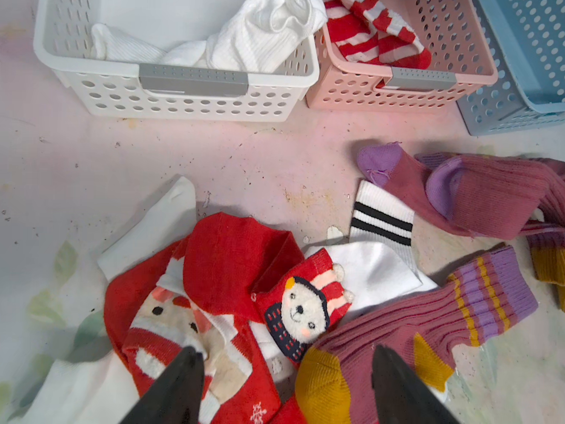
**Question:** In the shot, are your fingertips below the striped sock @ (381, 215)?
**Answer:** Yes.

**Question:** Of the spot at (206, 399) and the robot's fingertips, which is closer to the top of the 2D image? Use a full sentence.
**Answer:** The robot's fingertips are nearer the top of the 2D image than the spot at (206, 399).

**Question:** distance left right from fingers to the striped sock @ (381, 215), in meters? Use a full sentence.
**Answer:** The left-right offset of the striped sock @ (381, 215) with respect to the end effector is 0.105m to the right.

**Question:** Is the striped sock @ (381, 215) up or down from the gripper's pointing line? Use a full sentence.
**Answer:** In the gripper's frame, the vertical direction toward the striped sock @ (381, 215) is down.

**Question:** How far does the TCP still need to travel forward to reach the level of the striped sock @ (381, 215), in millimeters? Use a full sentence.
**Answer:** For the fingertips to be even with the striped sock @ (381, 215), the arm must advance 211mm.

